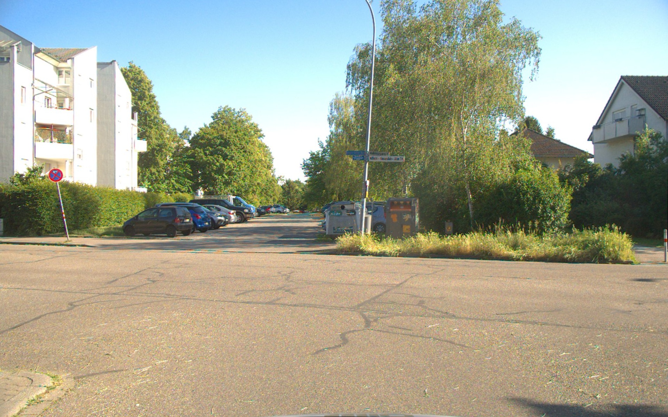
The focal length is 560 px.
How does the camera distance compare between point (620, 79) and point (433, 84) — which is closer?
point (433, 84)

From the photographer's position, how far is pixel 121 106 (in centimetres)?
6178

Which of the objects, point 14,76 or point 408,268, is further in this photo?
point 14,76

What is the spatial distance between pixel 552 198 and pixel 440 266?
888 cm

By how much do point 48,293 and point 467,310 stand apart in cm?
762

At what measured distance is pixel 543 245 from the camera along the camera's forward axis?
18.2 m

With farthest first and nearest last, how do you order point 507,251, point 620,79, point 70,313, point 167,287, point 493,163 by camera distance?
point 620,79 → point 493,163 → point 507,251 → point 167,287 → point 70,313

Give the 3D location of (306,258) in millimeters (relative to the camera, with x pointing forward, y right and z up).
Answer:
(17602, -1024, -1605)

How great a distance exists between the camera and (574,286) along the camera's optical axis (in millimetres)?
10620

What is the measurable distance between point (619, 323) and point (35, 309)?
8605mm

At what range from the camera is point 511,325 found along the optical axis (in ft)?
23.7

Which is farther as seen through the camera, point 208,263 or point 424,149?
point 424,149

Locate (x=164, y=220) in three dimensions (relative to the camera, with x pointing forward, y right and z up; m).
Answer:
(27.77, -8.64, -0.73)

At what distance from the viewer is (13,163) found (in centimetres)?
4289

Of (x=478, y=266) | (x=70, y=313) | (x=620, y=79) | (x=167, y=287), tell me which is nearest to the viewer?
(x=70, y=313)

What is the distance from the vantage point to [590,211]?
103 ft

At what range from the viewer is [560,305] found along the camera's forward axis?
343 inches

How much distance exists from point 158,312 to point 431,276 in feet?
20.5

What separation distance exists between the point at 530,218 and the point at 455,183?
375 centimetres

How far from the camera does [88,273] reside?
44.5 feet

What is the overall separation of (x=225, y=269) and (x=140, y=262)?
340 centimetres

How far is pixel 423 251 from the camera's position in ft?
62.0

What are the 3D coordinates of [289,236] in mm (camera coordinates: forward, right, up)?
(26446, -2329, -1422)
